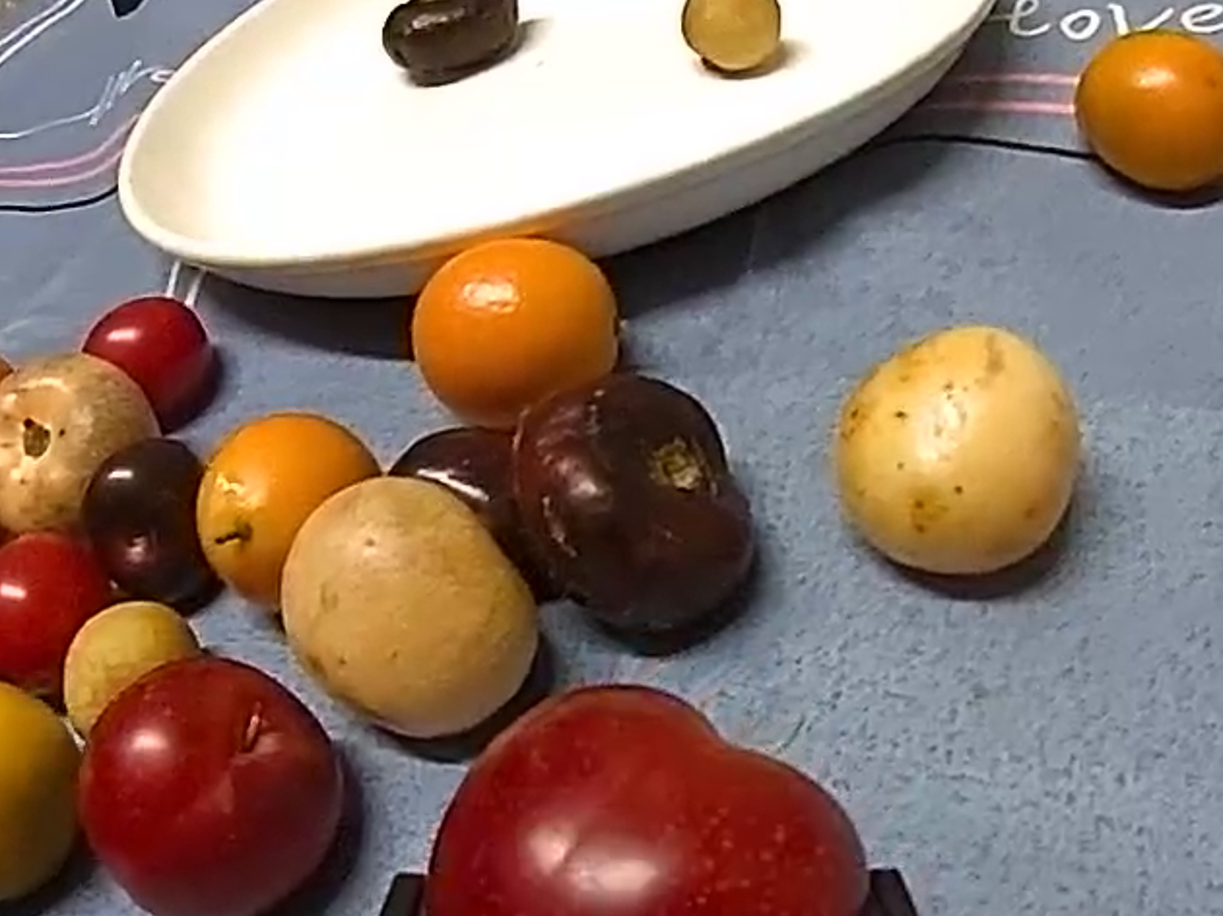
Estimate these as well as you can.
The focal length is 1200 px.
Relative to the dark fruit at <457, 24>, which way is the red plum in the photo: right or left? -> right
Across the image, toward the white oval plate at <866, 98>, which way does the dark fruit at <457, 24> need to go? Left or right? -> right
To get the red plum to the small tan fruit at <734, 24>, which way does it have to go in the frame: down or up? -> up
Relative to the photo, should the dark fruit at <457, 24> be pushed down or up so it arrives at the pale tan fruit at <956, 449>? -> down
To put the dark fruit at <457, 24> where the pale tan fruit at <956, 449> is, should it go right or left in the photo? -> right
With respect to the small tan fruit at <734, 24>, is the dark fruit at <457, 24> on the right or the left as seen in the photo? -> left
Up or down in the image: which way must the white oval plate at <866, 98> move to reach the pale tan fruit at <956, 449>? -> down
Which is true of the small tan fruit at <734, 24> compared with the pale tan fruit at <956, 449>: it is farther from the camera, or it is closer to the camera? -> farther
